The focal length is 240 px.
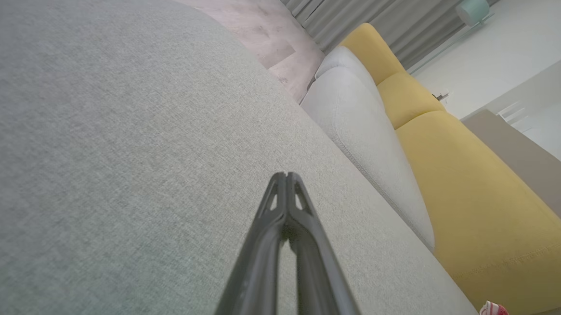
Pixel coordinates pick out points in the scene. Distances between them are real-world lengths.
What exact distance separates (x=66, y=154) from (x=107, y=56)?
3.66 inches

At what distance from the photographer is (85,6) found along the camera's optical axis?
198 millimetres

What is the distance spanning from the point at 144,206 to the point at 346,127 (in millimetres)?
614

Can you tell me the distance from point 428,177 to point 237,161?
1119 mm

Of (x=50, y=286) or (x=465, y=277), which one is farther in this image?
(x=465, y=277)

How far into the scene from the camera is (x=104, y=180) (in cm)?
12.8

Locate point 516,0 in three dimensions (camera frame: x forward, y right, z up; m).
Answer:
(2.363, 2.568, 1.718)

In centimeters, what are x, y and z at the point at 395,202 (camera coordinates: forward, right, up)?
(65.8, 32.8, -12.8)

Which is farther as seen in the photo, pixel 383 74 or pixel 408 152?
pixel 383 74

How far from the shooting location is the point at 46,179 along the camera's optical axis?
11.2cm

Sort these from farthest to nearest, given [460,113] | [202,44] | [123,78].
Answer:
[460,113], [202,44], [123,78]

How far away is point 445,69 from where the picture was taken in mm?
2418

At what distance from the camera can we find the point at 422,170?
3.641 feet

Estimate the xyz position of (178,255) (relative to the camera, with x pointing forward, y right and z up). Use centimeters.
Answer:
(13.3, -5.8, -5.6)

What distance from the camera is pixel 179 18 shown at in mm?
299

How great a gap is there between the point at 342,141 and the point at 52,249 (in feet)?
1.93

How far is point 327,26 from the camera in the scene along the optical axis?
10.592 ft

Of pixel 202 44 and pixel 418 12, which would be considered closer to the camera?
pixel 202 44

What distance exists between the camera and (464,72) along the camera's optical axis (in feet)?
6.85

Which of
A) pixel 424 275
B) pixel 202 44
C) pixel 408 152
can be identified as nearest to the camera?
pixel 202 44

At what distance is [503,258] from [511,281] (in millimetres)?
74

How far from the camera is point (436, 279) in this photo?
1.273 ft

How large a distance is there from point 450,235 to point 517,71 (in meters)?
1.60
